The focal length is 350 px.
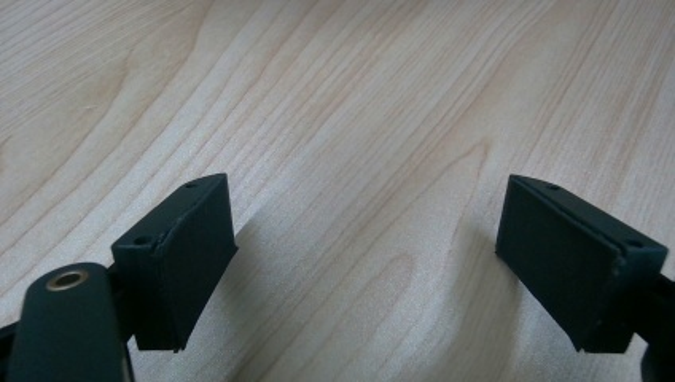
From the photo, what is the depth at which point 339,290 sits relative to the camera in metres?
0.10

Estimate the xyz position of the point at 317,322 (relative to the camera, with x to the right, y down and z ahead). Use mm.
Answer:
(-5, 36, 93)

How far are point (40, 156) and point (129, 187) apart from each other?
0.116 feet

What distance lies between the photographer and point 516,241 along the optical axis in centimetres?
8.1

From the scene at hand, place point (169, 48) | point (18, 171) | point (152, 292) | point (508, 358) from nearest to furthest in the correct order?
point (152, 292) < point (508, 358) < point (18, 171) < point (169, 48)

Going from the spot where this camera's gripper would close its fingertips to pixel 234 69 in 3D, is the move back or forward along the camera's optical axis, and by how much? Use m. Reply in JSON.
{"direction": "forward", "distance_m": 0.020}

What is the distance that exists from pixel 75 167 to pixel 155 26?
7.0 centimetres

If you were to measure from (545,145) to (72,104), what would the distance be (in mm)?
170

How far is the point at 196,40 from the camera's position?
0.14 meters

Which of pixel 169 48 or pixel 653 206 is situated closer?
pixel 653 206

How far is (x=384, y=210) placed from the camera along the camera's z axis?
10.8cm

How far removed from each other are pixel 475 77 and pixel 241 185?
0.10m

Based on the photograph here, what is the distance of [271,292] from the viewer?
9.7 centimetres

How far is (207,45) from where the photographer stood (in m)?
0.14

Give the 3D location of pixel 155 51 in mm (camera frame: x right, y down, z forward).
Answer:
(-73, -56, 138)

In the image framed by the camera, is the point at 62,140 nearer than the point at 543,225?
No

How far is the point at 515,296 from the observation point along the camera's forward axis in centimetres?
9.6

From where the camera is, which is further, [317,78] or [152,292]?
[317,78]

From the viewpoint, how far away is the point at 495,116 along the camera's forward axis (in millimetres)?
123

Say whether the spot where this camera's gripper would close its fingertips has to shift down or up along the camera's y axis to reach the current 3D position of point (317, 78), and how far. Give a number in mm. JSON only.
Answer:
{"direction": "up", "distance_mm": 50}

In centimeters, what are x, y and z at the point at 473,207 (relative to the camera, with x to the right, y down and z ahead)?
(4.3, 0.5, 10.8)

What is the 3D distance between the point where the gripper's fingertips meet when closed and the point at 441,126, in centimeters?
4.1

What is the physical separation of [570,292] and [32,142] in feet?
0.54

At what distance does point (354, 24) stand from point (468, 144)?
0.07 metres

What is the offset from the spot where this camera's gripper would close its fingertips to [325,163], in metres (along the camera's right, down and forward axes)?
(-0.014, -0.017, 0.002)

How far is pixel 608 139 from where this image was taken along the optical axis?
119mm

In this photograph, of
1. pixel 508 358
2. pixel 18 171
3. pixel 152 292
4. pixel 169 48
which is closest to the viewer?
pixel 152 292
